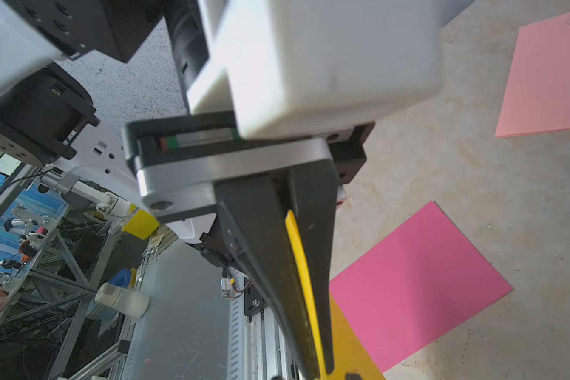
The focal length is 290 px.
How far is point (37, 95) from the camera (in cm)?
29.1
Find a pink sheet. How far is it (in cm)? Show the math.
Location: (421, 282)
Opposite edges: (381, 241), (448, 331)
Size in the image = sqrt((448 - 381)**2 + (331 - 241)**2) = 112 px
Actual size ~ 14.0 cm
Distance from the camera = focal length * actual size / size in the image = 290 * 14.0 / 112 = 36.2 cm
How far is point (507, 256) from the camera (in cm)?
31.2
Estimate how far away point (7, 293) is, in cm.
210.2
